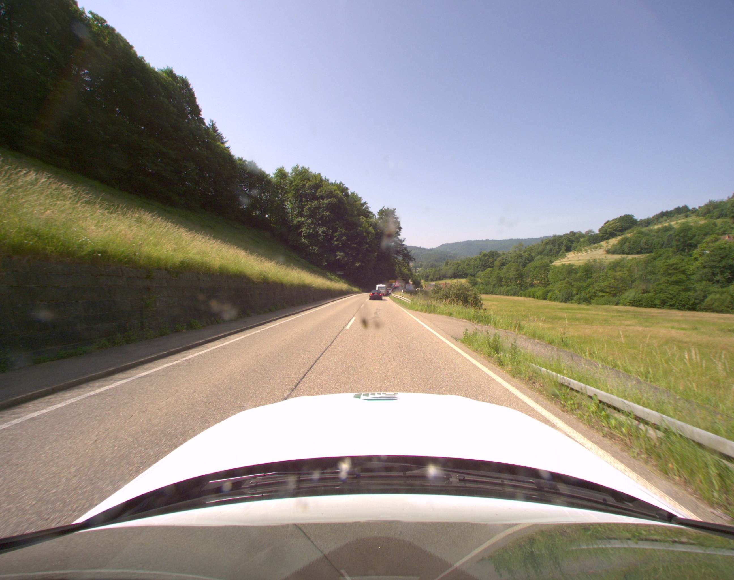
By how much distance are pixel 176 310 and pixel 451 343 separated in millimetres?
8684

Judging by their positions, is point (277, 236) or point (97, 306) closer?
point (97, 306)

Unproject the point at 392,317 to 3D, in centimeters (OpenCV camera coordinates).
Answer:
(106, 150, 1461)

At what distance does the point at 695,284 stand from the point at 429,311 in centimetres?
10941

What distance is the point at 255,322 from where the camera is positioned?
11.5 m

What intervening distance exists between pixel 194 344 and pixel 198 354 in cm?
116

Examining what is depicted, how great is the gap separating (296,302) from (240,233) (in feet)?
152

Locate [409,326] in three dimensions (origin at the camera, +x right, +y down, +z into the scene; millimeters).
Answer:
(1495, 1496, 10999)

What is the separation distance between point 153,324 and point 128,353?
225 cm

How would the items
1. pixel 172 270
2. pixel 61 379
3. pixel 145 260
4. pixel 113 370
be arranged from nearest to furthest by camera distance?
1. pixel 61 379
2. pixel 113 370
3. pixel 145 260
4. pixel 172 270

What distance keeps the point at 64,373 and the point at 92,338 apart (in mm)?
2000

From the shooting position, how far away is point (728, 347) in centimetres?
3083

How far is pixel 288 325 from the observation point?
36.9ft

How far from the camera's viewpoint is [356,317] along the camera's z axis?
14527 mm

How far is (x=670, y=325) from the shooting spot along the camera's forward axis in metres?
48.1

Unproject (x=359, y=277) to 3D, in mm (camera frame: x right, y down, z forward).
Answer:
(-3465, -2821, 73348)

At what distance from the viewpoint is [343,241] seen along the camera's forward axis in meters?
69.1

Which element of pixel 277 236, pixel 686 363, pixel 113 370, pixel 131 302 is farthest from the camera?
pixel 277 236

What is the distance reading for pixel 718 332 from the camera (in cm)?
4349

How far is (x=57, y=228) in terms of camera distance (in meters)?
6.23

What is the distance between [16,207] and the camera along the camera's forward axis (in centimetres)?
604

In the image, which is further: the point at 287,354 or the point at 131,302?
the point at 131,302

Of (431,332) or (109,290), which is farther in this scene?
(431,332)
